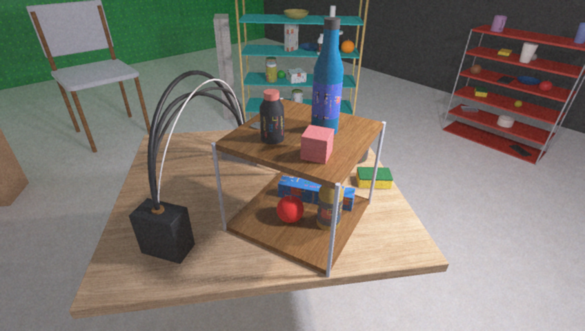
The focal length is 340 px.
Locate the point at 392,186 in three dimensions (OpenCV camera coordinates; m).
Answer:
(0.291, 0.061, 0.985)

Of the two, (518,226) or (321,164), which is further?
(518,226)

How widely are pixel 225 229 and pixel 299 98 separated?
5.347ft

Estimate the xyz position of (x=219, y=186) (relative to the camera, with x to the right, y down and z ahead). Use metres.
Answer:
(-0.162, 0.047, 0.751)

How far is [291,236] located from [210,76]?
454 millimetres

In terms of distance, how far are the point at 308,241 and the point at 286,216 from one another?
76 millimetres

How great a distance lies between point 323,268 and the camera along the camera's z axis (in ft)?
2.357

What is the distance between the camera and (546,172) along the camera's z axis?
83.79 inches

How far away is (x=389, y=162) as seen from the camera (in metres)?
2.204

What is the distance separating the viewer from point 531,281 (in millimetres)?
1442

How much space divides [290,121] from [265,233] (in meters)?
0.273

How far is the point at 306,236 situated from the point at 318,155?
0.821 ft

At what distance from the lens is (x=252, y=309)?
1.315 metres

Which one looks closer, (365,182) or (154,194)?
(154,194)

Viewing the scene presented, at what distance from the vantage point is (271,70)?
2219mm

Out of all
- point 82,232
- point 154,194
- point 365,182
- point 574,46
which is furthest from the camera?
point 574,46

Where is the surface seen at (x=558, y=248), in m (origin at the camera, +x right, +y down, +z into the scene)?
(1.263, 0.395, 1.600)

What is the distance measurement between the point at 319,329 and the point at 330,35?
1.059 meters

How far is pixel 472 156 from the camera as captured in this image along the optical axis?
2274 mm

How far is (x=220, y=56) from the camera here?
2.413 m

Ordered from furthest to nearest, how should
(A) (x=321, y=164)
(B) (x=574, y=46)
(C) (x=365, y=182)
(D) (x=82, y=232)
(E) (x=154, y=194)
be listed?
(B) (x=574, y=46), (D) (x=82, y=232), (C) (x=365, y=182), (E) (x=154, y=194), (A) (x=321, y=164)

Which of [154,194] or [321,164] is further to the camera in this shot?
[154,194]

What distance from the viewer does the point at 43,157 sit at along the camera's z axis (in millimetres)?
2198
